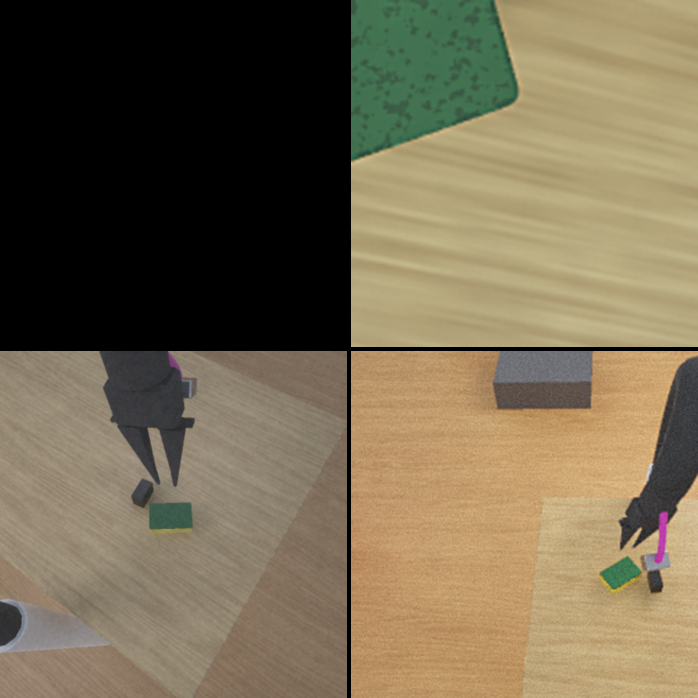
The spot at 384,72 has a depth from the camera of 8.9 inches.
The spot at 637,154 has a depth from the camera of 11.3 inches.
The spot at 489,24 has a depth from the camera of 8.9 inches.
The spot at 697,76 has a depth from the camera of 11.1 inches.
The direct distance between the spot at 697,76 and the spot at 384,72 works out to 3.1 inches.
